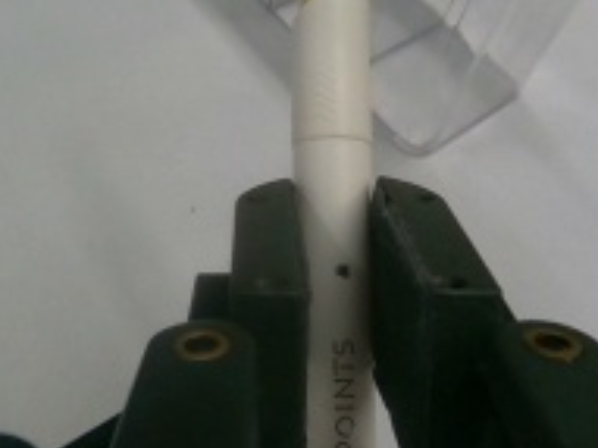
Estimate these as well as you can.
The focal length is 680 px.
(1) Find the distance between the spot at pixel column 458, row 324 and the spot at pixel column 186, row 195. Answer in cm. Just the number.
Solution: 15.5
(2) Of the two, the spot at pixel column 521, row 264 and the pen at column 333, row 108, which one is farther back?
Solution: spot at pixel column 521, row 264
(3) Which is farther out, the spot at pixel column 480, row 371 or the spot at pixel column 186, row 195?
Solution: spot at pixel column 186, row 195
